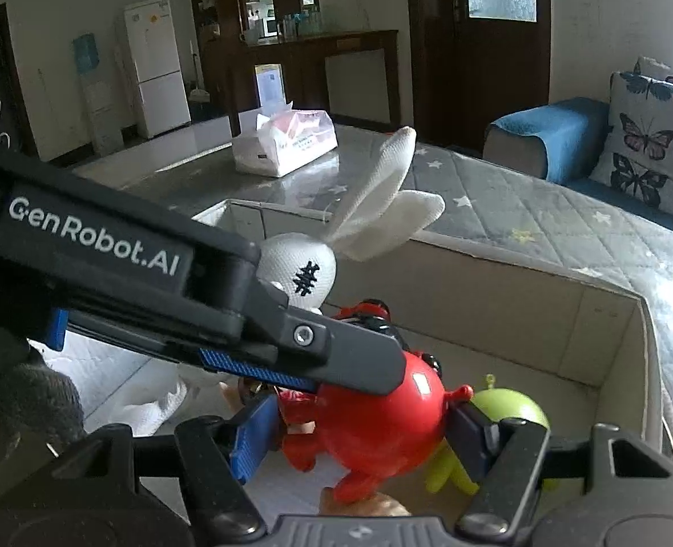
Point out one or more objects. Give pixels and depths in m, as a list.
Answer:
- blue sofa [543, 131]: 1.047 m
- dark door [475, 11]: 2.029 m
- white fridge [155, 65]: 3.524 m
- tissue box [283, 140]: 0.511 m
- gray quilted cover [543, 210]: 0.388 m

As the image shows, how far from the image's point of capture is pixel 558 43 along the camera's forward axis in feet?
4.89

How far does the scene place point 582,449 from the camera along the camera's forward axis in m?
0.07

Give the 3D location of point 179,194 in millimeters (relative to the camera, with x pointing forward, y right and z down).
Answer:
(527, -207, -105)

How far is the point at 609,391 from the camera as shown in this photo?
0.19m

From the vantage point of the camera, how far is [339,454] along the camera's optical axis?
13.1 cm

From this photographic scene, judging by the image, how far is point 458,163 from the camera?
20.17 inches

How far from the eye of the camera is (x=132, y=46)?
330.9 centimetres

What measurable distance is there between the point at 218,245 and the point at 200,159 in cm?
63.4

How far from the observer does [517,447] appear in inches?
3.06

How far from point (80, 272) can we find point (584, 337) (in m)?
0.23

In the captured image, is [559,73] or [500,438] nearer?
[500,438]

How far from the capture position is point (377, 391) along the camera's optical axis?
0.12m

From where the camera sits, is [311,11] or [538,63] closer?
[538,63]

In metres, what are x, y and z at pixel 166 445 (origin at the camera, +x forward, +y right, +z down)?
(0.083, -0.038, 0.037)

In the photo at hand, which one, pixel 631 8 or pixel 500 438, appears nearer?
pixel 500 438

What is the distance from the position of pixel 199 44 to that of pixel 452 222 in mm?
4608

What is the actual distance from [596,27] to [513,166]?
37.15 inches
